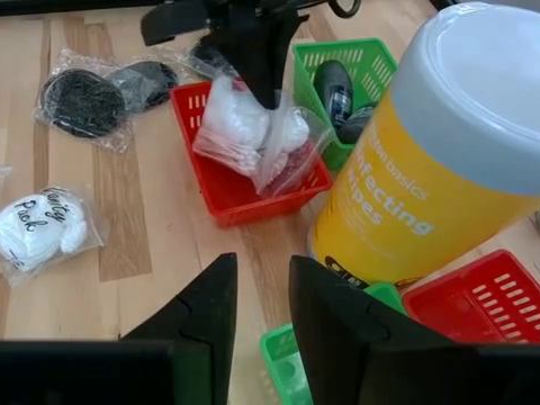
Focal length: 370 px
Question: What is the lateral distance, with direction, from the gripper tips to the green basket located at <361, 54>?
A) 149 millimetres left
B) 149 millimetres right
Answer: B

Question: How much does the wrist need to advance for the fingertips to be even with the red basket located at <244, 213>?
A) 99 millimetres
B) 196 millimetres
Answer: B

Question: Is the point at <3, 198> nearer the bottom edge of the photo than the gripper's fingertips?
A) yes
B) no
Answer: B

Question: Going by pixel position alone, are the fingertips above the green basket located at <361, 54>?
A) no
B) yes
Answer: A

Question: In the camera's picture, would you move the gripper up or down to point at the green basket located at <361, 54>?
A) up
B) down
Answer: A

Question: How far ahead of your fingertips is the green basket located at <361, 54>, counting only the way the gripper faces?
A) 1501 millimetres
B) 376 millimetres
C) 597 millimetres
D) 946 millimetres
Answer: B

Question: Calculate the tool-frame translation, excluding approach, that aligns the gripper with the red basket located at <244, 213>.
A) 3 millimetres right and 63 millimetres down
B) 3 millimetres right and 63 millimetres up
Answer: A

